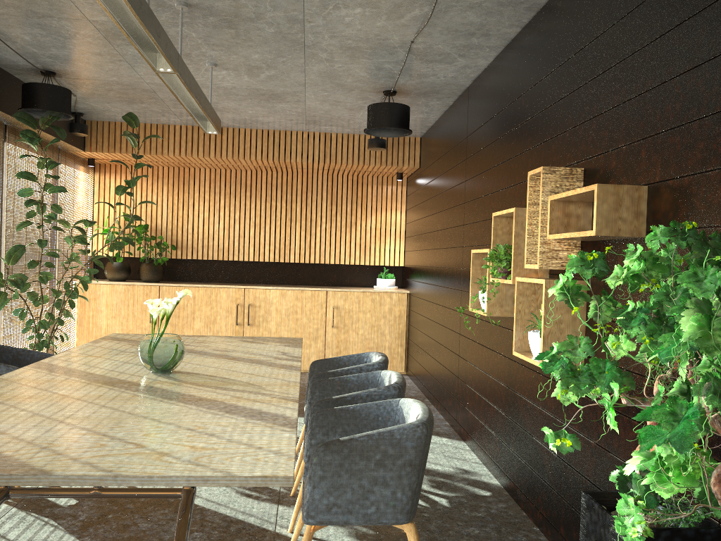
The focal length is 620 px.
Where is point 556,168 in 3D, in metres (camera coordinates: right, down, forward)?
(1.11, -0.58, 3.55)

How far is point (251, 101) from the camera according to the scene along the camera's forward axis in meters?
7.18

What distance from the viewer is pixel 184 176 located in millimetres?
9757

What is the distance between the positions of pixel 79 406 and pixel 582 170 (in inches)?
117

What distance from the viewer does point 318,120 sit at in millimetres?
8082

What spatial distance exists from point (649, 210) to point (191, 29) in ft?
12.4

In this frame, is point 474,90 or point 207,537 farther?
point 474,90

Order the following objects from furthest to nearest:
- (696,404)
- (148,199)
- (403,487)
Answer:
(148,199), (403,487), (696,404)

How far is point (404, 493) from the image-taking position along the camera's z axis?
3.03m

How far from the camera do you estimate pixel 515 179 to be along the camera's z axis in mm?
4737

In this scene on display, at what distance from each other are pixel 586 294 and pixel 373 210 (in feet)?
25.9

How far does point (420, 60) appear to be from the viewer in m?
5.55

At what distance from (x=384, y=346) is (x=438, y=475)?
4.47 m

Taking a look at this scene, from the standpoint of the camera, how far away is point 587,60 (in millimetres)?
3557

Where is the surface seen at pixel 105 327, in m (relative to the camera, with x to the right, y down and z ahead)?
(-3.71, 0.83, 9.11)

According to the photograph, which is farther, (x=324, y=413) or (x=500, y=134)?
(x=500, y=134)

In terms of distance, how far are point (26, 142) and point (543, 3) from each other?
18.9 ft

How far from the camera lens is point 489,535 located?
3939 mm

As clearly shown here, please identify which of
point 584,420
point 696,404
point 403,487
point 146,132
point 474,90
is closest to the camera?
point 696,404

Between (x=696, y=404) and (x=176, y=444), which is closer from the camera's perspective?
(x=696, y=404)

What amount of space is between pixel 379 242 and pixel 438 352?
332cm

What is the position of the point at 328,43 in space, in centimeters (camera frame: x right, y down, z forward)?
(-27, -188, 518)

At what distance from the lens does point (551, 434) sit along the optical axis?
6.88ft
